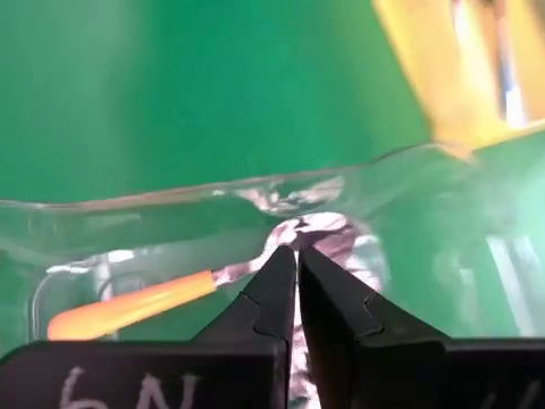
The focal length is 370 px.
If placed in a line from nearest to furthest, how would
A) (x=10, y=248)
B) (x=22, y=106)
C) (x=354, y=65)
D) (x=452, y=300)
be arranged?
1. (x=10, y=248)
2. (x=22, y=106)
3. (x=452, y=300)
4. (x=354, y=65)

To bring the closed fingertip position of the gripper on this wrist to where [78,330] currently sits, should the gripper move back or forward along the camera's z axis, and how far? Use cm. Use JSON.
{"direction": "forward", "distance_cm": 9.7}

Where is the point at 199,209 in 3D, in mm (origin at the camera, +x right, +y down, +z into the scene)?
(-49, 3, 249)

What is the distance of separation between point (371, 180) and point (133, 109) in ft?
0.598

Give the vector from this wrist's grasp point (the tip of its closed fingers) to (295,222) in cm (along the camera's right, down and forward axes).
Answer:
(0.7, -0.6, 14.5)

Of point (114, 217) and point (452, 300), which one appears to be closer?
point (114, 217)

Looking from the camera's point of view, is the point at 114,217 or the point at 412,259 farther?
the point at 412,259

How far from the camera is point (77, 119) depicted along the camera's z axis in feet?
0.816

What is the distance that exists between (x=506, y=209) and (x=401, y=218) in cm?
9.9

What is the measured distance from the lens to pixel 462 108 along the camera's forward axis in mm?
271

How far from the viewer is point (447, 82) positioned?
0.278m

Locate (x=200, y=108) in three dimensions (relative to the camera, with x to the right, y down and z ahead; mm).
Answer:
(-53, -70, 270)

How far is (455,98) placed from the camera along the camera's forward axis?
274mm

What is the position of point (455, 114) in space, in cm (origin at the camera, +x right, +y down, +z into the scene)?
(13.8, -6.8, 27.8)

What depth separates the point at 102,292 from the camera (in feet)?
0.734

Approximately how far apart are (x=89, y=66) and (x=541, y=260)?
379mm

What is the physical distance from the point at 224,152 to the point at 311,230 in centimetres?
8.3

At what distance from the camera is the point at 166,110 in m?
0.264

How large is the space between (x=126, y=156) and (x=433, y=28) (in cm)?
24.4

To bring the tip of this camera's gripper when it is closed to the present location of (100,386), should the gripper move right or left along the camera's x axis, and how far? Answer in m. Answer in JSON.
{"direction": "left", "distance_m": 0.025}

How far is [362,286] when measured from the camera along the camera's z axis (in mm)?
79

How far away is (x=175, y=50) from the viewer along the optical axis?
0.279m

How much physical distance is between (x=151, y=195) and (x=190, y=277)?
61 millimetres

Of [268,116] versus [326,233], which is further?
[268,116]

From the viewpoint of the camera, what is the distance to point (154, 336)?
0.729 feet

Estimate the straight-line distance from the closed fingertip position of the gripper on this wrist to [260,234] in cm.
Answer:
14.5

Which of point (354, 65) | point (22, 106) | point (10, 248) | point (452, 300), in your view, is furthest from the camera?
point (354, 65)
